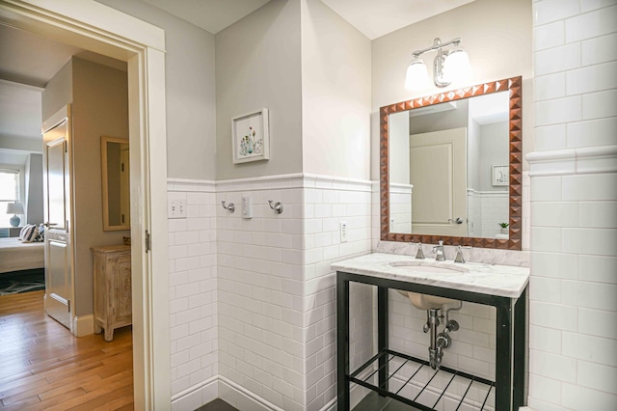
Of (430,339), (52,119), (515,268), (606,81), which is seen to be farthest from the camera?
(52,119)

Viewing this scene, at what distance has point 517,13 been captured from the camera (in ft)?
5.59

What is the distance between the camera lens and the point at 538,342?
3.82ft

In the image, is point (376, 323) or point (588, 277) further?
point (376, 323)

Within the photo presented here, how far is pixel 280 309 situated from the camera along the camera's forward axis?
5.98ft

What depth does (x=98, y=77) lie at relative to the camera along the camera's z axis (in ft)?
10.6

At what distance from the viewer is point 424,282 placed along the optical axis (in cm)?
146

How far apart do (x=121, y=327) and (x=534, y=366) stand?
11.0 ft

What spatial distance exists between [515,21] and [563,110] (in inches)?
34.5

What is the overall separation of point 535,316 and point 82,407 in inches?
97.1

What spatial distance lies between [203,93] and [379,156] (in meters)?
1.18

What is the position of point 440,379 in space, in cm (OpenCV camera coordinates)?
(78, 103, 200)

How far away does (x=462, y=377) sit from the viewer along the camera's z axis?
191cm

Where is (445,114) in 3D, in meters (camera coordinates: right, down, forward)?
(0.79, -0.53, 1.95)

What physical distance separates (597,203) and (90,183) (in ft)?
12.0

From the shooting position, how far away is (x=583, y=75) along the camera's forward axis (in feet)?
3.56

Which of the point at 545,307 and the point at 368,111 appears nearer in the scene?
the point at 545,307

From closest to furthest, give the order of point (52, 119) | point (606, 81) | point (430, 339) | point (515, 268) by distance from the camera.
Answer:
point (606, 81)
point (515, 268)
point (430, 339)
point (52, 119)

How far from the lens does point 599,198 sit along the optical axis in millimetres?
1065

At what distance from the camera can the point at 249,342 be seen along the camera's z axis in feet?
6.52

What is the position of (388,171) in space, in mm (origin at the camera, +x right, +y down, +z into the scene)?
(516, -219, 2168)

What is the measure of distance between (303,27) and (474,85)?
0.97 metres

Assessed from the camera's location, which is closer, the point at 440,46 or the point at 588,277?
the point at 588,277
